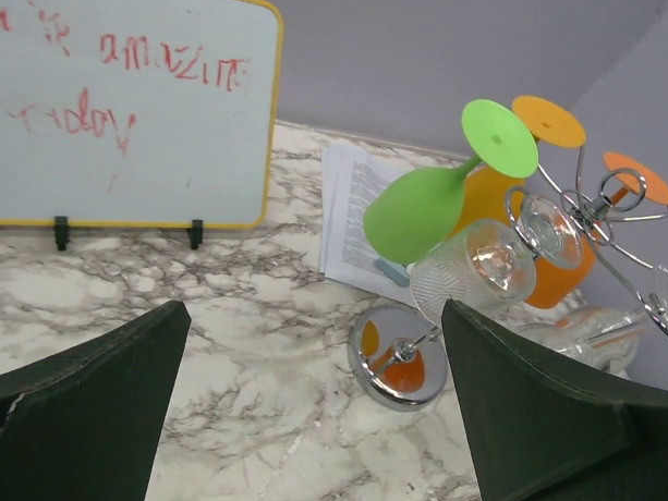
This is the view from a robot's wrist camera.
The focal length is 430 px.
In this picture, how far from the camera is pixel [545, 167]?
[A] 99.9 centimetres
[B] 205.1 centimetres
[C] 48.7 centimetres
[A]

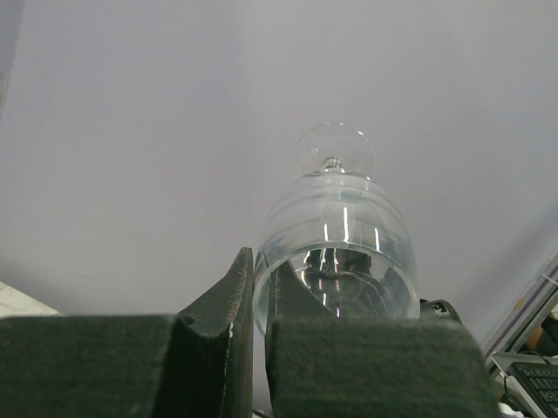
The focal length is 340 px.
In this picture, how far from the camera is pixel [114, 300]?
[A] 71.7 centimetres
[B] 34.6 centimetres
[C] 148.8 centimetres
[A]

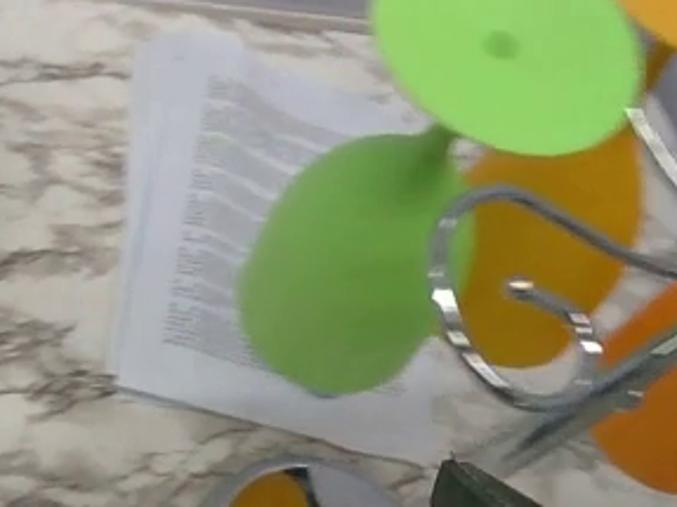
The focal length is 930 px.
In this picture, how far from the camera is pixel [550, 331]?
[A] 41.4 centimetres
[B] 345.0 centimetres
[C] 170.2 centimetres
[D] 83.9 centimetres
[A]

